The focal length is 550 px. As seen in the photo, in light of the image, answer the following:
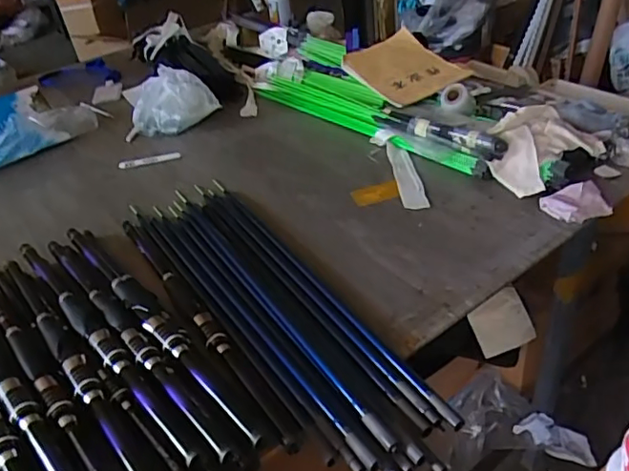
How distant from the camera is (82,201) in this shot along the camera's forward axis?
1.002m

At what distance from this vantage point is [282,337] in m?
0.664

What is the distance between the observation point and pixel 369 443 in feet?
1.719

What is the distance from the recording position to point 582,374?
1.438 m

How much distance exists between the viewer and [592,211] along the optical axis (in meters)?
0.815

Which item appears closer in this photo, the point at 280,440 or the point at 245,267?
the point at 280,440

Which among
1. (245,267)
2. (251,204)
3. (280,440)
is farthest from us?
(251,204)

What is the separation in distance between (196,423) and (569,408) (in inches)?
46.22

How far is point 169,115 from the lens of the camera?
1.176m

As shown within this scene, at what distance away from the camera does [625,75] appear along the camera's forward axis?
241.1 centimetres

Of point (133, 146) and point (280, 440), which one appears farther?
point (133, 146)

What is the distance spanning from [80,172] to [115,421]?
67.1 cm

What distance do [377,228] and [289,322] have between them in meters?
0.230

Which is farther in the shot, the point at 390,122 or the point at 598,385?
the point at 598,385

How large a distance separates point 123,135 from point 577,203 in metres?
0.907

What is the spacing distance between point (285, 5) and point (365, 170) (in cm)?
70.6

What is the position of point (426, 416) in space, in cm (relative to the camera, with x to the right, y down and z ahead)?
(11.3, 18.3, 55.6)

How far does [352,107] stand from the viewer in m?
1.124

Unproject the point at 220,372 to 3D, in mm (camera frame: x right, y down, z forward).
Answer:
(-105, 154, 619)

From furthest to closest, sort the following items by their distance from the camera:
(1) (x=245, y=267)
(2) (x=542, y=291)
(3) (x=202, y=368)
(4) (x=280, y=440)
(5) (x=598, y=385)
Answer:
(5) (x=598, y=385) > (2) (x=542, y=291) > (1) (x=245, y=267) > (3) (x=202, y=368) > (4) (x=280, y=440)

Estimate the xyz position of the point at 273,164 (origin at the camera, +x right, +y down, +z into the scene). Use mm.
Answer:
(-76, -131, 1013)

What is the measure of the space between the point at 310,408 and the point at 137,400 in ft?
0.592

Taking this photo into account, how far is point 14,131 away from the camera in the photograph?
1.119m
